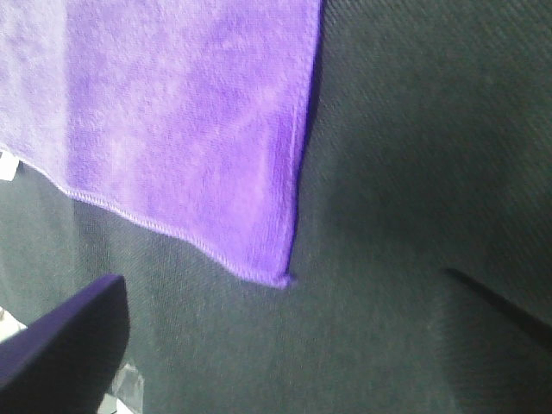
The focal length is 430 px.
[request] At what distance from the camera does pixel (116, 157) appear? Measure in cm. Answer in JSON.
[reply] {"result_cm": 23.0}
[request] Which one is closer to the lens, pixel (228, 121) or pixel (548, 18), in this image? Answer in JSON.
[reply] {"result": "pixel (548, 18)"}
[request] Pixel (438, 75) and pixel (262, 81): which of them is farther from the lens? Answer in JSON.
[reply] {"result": "pixel (262, 81)"}
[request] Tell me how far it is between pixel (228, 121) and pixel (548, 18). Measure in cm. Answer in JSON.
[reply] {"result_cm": 11.4}
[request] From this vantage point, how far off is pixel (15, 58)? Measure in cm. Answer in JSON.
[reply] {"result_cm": 26.3}
